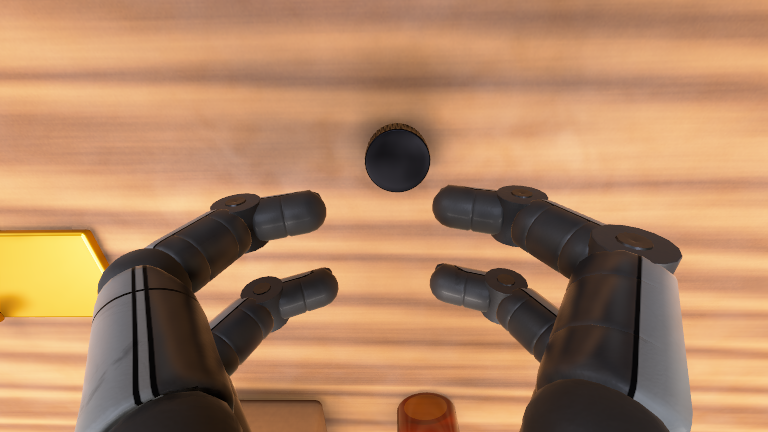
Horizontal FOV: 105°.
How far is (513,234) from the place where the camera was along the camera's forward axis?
9.5cm

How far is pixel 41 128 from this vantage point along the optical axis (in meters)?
0.201

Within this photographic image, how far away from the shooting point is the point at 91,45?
0.583 ft

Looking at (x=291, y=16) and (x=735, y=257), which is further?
(x=735, y=257)

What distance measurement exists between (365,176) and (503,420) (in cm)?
34.0

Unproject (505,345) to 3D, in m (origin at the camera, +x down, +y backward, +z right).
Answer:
(0.127, -0.292, 0.120)

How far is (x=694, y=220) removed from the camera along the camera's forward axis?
0.226 m

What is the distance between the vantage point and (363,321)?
10.99 inches

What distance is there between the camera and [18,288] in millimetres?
255

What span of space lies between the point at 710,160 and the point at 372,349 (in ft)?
1.007

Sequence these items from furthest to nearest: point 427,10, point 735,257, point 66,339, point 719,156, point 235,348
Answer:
point 66,339 → point 735,257 → point 719,156 → point 427,10 → point 235,348

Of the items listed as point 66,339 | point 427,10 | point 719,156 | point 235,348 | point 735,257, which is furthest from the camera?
point 66,339

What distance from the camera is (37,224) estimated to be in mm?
235

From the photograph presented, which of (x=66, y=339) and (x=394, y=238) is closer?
(x=394, y=238)

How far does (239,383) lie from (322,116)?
0.304 m

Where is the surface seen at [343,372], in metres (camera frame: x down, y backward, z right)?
(0.166, -0.313, -0.043)

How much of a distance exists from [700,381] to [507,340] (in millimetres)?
222

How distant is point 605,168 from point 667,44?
0.076 metres

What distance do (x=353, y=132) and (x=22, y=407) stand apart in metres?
0.518

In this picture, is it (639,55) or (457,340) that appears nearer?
(639,55)

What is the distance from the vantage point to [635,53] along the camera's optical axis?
0.577 feet

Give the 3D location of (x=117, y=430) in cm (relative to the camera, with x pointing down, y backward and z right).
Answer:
(2.8, -3.8, -3.4)

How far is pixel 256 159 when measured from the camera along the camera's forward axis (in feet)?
0.684
